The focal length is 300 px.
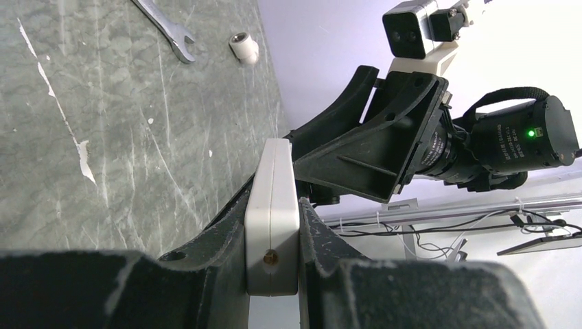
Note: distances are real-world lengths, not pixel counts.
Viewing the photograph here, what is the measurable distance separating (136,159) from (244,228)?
204 mm

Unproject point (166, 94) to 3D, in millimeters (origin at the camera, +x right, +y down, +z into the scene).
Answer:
(-133, -77, 317)

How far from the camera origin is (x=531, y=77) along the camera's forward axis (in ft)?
2.244

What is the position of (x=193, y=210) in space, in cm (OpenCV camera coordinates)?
(-10.8, 4.9, 33.0)

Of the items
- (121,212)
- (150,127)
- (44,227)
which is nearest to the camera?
(44,227)

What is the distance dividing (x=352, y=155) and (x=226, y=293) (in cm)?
16.1

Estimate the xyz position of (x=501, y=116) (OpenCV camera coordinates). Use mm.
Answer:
(177, -42, 246)

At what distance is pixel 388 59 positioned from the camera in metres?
0.717

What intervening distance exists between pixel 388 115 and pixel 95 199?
0.736 ft

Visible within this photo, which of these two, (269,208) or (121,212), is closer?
(269,208)

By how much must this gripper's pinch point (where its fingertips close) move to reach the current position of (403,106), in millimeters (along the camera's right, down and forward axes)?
(87, -60, 61)

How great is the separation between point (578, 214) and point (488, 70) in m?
0.436

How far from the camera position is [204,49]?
0.413 meters

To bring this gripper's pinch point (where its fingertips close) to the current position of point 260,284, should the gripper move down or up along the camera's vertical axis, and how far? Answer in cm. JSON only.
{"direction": "down", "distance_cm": 2.4}

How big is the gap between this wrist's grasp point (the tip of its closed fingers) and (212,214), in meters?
0.240

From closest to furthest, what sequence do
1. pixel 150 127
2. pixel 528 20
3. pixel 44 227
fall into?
pixel 44 227 → pixel 150 127 → pixel 528 20

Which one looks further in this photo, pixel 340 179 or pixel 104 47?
pixel 104 47

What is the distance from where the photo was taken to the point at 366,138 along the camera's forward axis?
21.8 cm

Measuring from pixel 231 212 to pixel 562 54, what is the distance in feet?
2.877

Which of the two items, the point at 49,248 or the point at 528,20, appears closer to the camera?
the point at 49,248

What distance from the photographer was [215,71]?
1.441 feet

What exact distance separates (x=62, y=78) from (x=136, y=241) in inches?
5.36

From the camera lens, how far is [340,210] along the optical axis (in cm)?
88.7

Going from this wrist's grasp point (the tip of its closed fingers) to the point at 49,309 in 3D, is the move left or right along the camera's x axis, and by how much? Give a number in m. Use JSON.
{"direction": "left", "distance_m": 0.020}

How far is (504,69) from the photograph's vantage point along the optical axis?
2.250 feet

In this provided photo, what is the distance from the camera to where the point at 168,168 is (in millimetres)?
303

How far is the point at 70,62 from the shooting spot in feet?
0.708
